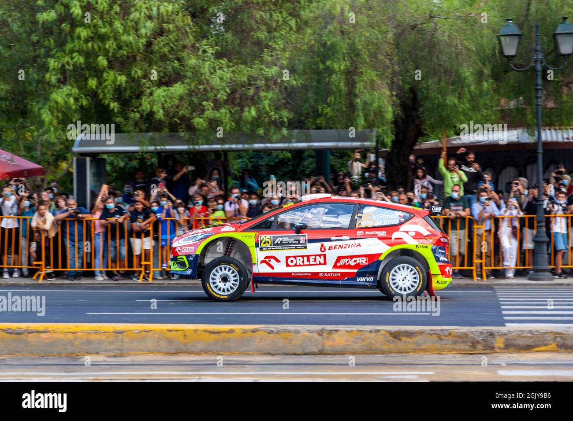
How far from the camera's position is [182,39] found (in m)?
18.0

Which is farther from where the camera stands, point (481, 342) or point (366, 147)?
point (366, 147)

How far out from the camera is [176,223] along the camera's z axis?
16.5m

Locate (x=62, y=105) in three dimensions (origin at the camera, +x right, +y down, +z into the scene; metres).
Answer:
(-4.95, -2.33, 16.69)

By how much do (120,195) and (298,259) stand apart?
7.24m

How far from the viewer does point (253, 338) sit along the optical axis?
828 centimetres

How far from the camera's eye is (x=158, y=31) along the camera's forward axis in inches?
699

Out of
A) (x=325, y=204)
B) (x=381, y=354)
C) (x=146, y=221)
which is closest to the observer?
(x=381, y=354)

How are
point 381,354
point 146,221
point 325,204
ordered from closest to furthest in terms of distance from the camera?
point 381,354 → point 325,204 → point 146,221

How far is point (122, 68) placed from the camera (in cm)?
1759

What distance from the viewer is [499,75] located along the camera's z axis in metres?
18.9

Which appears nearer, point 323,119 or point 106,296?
point 106,296

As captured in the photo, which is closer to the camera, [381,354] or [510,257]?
[381,354]

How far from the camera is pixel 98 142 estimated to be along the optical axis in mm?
18359

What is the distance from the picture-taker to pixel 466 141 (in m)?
23.5

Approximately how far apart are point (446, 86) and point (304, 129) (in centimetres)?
354

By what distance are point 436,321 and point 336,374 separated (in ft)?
10.9

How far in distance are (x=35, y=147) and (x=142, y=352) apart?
81.5 feet

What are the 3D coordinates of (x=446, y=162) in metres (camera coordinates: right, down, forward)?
(4.78, -1.43, 22.59)

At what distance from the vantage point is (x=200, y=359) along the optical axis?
320 inches

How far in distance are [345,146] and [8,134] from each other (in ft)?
39.9

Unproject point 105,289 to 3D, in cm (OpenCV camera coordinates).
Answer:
(-367, 160, 1528)

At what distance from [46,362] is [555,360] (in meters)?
5.41
